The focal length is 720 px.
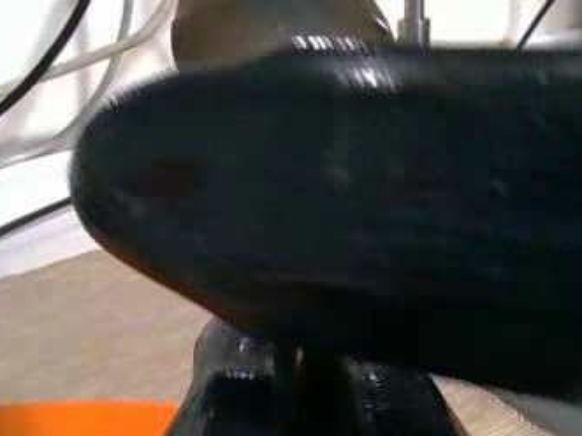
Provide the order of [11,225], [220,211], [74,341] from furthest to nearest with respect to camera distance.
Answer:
[11,225] > [74,341] > [220,211]

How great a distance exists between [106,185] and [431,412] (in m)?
0.038

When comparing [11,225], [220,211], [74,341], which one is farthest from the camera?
[11,225]

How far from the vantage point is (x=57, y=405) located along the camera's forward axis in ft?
0.873

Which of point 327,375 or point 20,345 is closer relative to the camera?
point 327,375

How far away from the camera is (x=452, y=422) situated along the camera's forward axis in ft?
0.225

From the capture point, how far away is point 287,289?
0.202ft

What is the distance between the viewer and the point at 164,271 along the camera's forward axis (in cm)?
6.6

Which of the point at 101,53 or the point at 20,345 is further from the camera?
the point at 101,53

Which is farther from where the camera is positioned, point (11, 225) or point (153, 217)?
point (11, 225)

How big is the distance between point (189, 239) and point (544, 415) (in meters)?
0.223

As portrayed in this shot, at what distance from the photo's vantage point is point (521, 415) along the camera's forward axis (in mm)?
256

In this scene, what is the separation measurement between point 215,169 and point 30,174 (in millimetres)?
498

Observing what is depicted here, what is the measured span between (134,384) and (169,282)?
0.807 ft

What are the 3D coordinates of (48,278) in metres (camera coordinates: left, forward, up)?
(0.144, 0.411, -0.036)

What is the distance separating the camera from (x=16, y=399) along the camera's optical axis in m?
0.294

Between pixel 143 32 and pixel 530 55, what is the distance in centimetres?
51.9

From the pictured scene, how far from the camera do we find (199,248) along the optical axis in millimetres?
63

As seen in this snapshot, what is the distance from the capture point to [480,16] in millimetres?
741

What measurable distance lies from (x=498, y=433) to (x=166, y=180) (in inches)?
8.58

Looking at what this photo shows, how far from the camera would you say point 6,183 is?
511 millimetres

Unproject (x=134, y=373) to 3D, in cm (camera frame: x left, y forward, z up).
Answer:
(6.9, 30.5, -6.9)

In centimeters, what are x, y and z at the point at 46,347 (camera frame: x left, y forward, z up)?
(11.9, 33.4, -6.3)
